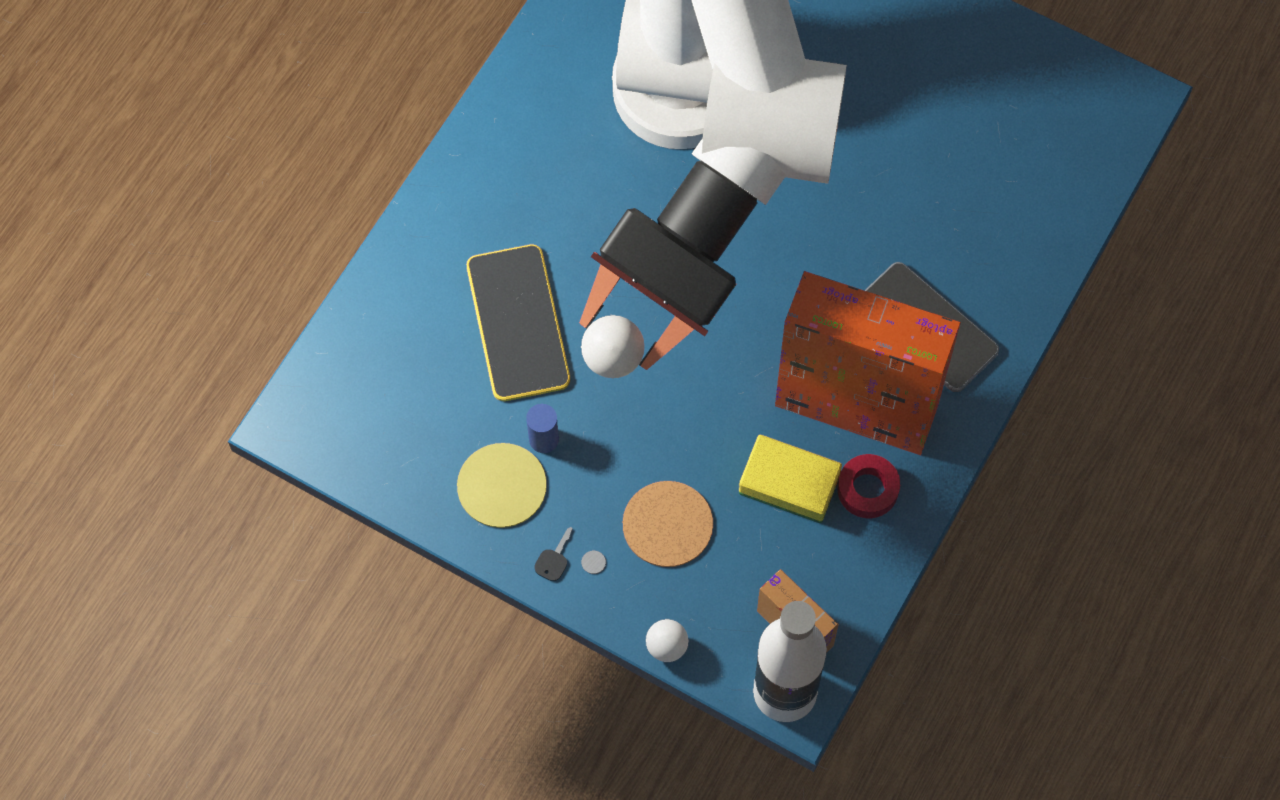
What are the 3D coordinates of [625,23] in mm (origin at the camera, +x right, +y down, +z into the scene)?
(-14, -371, 2505)

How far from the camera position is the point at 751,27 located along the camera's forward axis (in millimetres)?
2205

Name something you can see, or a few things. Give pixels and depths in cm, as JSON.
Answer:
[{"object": "ball", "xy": [613, 346], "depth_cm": 226.9}, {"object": "coin", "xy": [593, 562], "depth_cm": 244.5}]

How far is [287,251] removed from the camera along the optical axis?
324.3 centimetres

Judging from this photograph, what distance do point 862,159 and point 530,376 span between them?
41.6 centimetres

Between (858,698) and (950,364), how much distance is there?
0.64 metres

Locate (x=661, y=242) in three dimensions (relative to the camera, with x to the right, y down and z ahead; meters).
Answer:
(0.019, -0.140, 2.265)

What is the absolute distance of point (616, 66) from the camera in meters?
2.52

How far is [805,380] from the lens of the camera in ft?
7.95

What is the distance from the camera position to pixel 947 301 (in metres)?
2.54

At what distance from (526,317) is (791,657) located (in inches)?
19.60

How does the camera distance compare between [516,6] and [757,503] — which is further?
[516,6]

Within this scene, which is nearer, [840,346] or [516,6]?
[840,346]

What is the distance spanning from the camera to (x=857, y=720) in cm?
300.6

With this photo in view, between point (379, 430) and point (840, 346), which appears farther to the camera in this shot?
point (379, 430)

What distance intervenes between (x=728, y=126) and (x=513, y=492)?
45.2 cm

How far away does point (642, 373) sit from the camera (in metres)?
2.52

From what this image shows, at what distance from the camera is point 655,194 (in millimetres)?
2596
